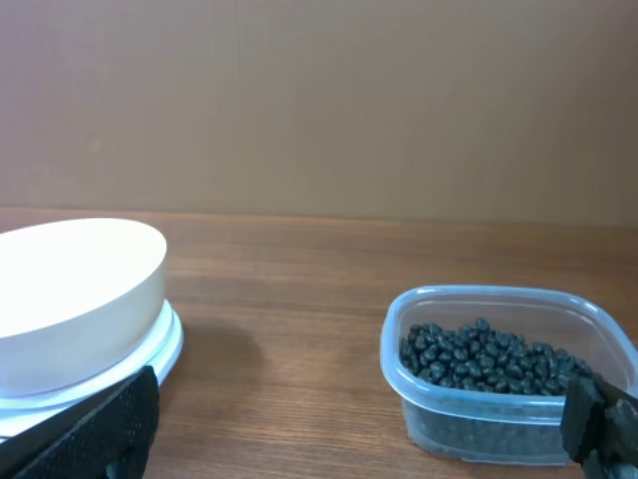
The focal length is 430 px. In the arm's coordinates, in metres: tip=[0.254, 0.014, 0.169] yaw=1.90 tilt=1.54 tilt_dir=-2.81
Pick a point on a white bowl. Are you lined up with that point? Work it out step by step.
White bowl: at (57, 284)
Going straight down, the gripper lands: below the picture
Gap right in the picture ≈ -0.266 m
Gap up in the picture ≈ 0.239 m
Picture right, in the arm's axes = (cos(yaw), sin(yaw)) = (cos(1.90), sin(1.90)) = (-0.323, 0.946)
Picture up, in the arm's axes = (-sin(yaw), cos(yaw)) = (-0.946, -0.323)
Move = gap right · picture right + gap up · picture up = -0.266 · (-0.323, 0.946) + 0.239 · (-0.946, -0.323) = (-0.140, -0.329) m
New position = tip + move = (0.254, 0.014) + (-0.140, -0.329) = (0.114, -0.315) m
Distance to move = √((-0.140)² + (-0.329)²) = 0.358 m
Lined up (within 0.02 m)? 0.358 ≥ 0.02, so no
